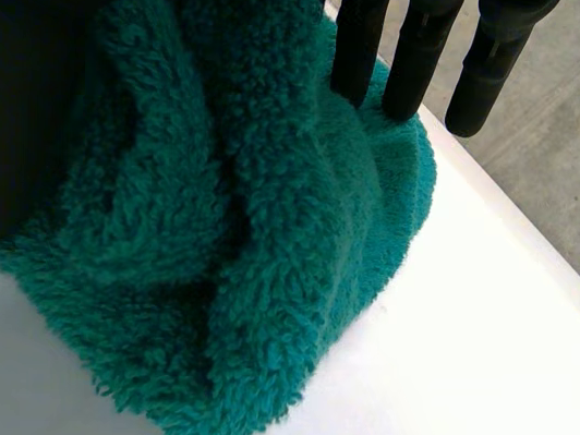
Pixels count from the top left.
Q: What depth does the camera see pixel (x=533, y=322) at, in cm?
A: 27
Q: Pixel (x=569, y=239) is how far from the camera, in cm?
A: 51
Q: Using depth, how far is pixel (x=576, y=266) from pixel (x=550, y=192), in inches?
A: 4
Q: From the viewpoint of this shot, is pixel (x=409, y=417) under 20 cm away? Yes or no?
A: Yes.
